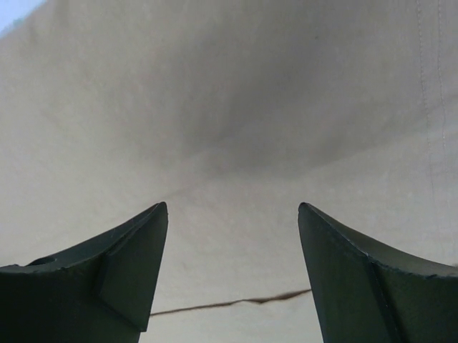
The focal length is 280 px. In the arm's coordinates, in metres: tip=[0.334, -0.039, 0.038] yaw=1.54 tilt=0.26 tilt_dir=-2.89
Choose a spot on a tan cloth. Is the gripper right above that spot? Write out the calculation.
Tan cloth: pixel (236, 111)
Where the gripper would land: (236, 174)
Error right in the image: about 0.001 m
Error up in the image: about 0.042 m
Image right, in the arm's axes = (cos(yaw), sin(yaw)) = (cos(1.54), sin(1.54)) = (0.031, 1.000)
Image up, in the arm's axes = (-sin(yaw), cos(yaw)) = (-1.000, 0.031)
Move = error right * image right + error up * image up = 0.001 * (0.031, 1.000) + 0.042 * (-1.000, 0.031) = (-0.042, 0.002) m
New position = tip + move = (0.334, -0.039) + (-0.042, 0.002) = (0.292, -0.037) m
Distance to move = sqrt((-0.042)^2 + 0.002^2) = 0.042 m
Lined up (within 0.02 m)? 0.042 >= 0.02, so no
